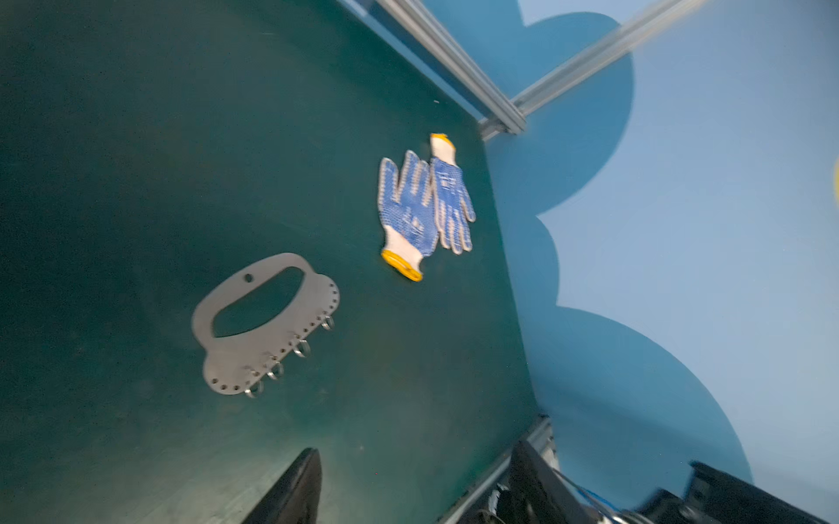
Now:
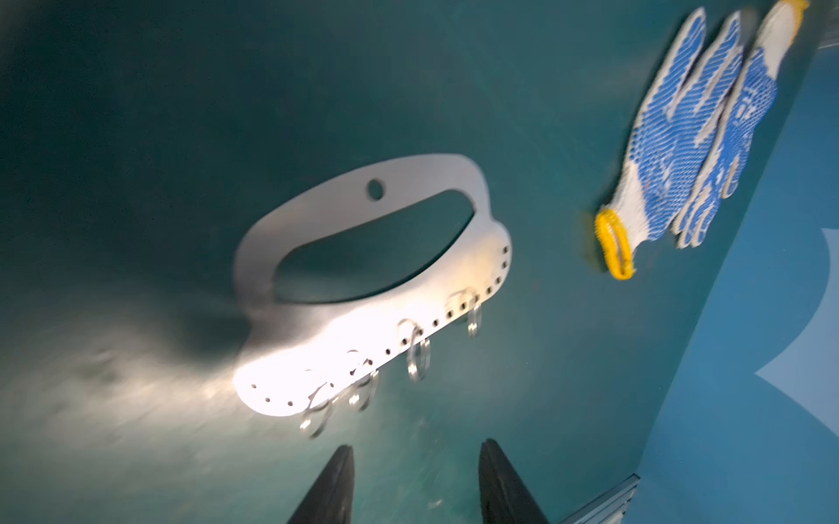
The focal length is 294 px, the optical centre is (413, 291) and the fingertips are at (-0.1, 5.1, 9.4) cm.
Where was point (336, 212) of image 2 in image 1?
[232, 291]
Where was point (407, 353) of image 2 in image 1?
[294, 349]
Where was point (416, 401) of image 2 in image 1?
[314, 379]
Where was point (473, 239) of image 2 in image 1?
[309, 285]
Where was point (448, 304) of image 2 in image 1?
[309, 319]
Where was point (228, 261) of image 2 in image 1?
[189, 325]
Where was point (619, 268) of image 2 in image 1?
[413, 275]
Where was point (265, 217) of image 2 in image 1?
[200, 302]
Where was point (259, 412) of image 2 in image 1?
[222, 394]
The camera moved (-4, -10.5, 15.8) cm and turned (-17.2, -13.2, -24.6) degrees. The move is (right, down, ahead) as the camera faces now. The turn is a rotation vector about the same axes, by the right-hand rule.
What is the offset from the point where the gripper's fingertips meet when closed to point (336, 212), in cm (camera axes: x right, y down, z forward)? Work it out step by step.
Match in image 1: (232, 291)
Lens distortion: small
Corrected for the turn = (232, 291) rotated by (17.2, 13.2, 24.6) degrees = (337, 146)
Parallax in y = 146 − 212 = -66 px
Pixels from centre = 146 − 291 = -145 px
Depth = (focal length × move down − pixels from centre × move ahead) ÷ parallax = (294 × (-10.5) − (-145) × 15.8) ÷ (-66) = (-3087 − (-2291)) ÷ (-66) = -796 ÷ (-66) = 12.1 cm
Right of the camera ≈ -3.2 cm
Down from the camera ≈ -3.1 cm
Offset = (right, down, depth) − fingertips = (-3.2, -3.1, 12.1) − (-0.1, 5.1, 9.4) = (-3.1, -8.2, 2.7) cm
Between the fingers? no
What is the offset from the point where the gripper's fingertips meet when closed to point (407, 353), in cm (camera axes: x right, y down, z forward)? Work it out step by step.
Match in image 1: (294, 349)
Lens distortion: small
Corrected for the turn = (294, 349) rotated by (17.2, 13.2, 24.6) degrees = (371, 223)
Parallax in y = 223 − 353 = -130 px
Pixels from centre = 223 − 291 = -68 px
Depth = (focal length × move down − pixels from centre × move ahead) ÷ parallax = (294 × (-10.5) − (-68) × 15.8) ÷ (-130) = (-3087 − (-1074.4)) ÷ (-130) = -2012.6 ÷ (-130) = 15.5 cm
Right of the camera ≈ -0.3 cm
Down from the camera ≈ 3.0 cm
Offset = (right, down, depth) − fingertips = (-0.3, 3.0, 15.5) − (-0.1, 5.1, 9.4) = (-0.2, -2.1, 6.1) cm
Between the fingers? no
